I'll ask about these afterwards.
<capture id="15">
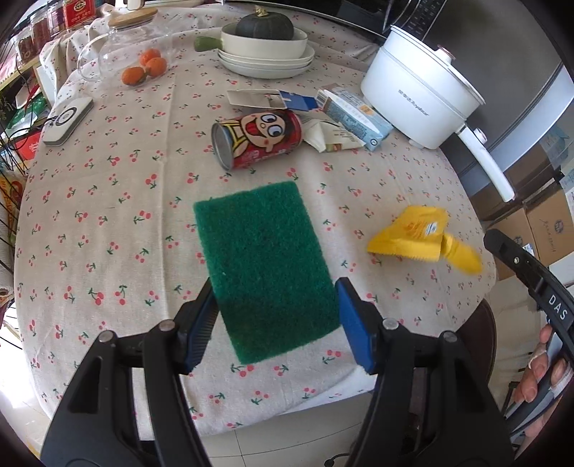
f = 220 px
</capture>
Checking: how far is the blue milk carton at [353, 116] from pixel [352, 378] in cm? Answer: 31.1 centimetres.
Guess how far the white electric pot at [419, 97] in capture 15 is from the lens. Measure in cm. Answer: 25.8 centimetres.
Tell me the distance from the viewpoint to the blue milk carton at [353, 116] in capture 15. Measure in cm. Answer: 26.6 centimetres.
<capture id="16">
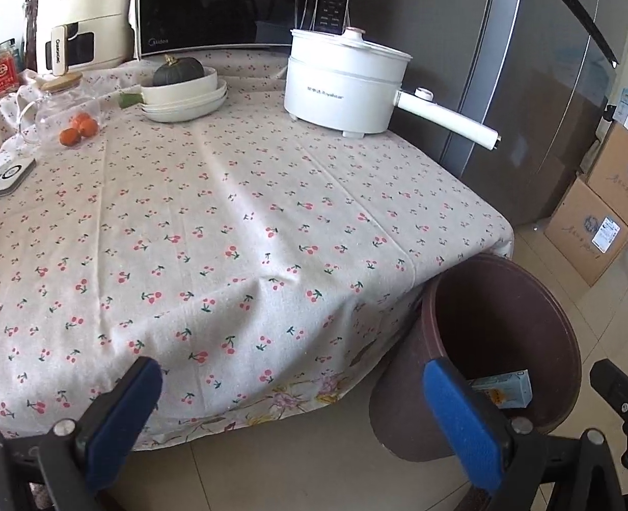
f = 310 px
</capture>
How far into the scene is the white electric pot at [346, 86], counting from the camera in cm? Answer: 46.9 centimetres.
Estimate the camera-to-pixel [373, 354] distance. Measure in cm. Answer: 42.1 centimetres.
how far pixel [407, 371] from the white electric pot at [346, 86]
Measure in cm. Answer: 44.4 centimetres.
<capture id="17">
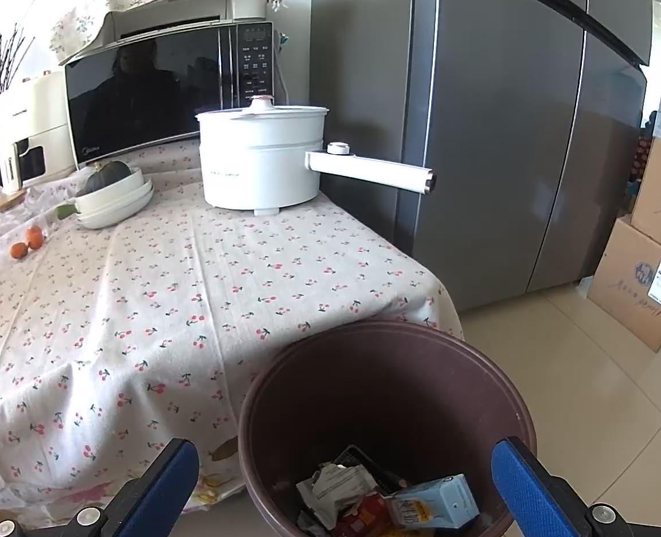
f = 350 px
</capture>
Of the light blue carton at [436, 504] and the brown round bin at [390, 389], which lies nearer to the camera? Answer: The light blue carton.
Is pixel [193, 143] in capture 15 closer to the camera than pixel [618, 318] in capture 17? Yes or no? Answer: Yes.
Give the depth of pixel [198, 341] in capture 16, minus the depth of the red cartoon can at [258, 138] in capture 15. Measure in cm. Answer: 3.6 centimetres.
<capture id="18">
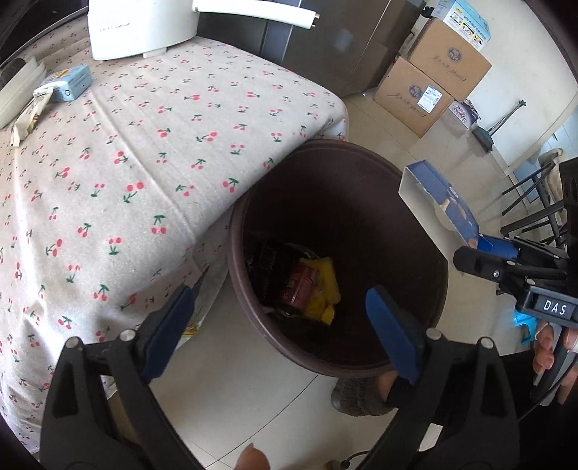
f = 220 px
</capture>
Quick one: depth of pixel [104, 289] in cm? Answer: 9.8 centimetres.
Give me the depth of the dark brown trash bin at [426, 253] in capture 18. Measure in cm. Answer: 24.5 centimetres.
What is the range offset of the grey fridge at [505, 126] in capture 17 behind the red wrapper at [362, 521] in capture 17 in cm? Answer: 22.4 centimetres.
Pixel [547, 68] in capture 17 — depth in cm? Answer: 52.8 centimetres.
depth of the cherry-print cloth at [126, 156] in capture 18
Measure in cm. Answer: 14.1 centimetres.
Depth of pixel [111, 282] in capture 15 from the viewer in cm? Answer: 14.7 centimetres.
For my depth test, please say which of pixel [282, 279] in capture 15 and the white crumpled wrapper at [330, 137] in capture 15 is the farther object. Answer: The white crumpled wrapper at [330, 137] in capture 15.
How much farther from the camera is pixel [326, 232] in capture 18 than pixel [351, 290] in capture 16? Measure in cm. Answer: 13.8 centimetres.
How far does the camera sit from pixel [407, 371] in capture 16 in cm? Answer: 36.6 centimetres.
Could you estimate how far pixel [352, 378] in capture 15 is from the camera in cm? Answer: 15.4 centimetres.
